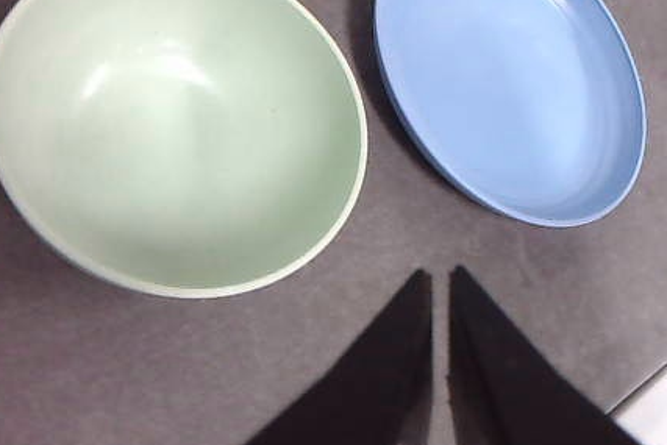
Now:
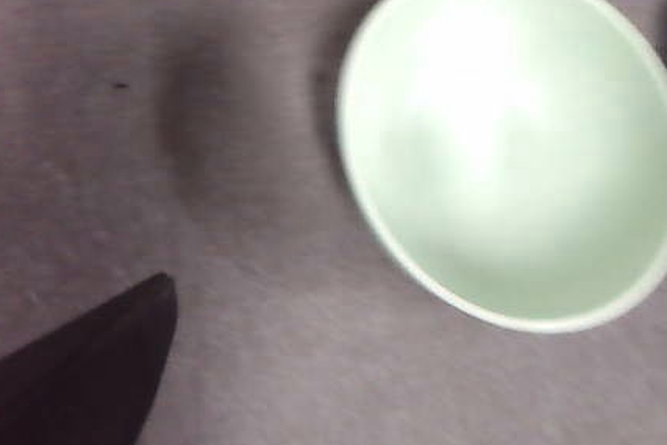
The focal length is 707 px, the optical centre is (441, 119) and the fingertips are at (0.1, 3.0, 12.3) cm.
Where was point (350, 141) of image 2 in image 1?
out of view
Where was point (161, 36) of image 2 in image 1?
out of view
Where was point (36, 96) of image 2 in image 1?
out of view
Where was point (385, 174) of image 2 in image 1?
[52, 173]
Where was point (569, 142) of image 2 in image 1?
[260, 122]
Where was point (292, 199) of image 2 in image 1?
out of view
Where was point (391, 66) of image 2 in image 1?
[50, 60]
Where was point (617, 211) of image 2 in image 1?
[309, 179]
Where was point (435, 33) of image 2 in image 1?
[101, 24]
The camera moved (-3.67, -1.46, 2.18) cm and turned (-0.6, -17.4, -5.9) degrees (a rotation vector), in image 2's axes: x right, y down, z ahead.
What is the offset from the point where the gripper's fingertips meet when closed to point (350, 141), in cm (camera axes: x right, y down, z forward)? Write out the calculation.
Match in image 1: out of view, so can't triangulate
Depth ~ 23.2 cm
Right of the camera = (x - centre x) * depth / focal length = (350 - 441) * 23.2 / 707 = -3.0 cm
Down from the camera = (y - centre y) * depth / focal length = (141 - 119) * 23.2 / 707 = 0.7 cm
Offset = (right, down, depth) - fingertips = (-3.0, 0.7, 23.2) - (0.1, 3.0, 12.3) = (-3.1, -2.3, 10.9) cm
Is that point where the fingertips would close? no
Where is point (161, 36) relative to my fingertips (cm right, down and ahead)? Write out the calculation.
Match in image 1: out of view, so can't triangulate
Depth ~ 27.7 cm
Right of the camera = (x - centre x) * depth / focal length = (161 - 441) * 27.7 / 707 = -11.0 cm
Down from the camera = (y - centre y) * depth / focal length = (36 - 119) * 27.7 / 707 = -3.3 cm
Offset = (right, down, depth) - fingertips = (-11.0, -3.3, 27.7) - (0.1, 3.0, 12.3) = (-11.1, -6.3, 15.4) cm
Is that point where the fingertips would close? no
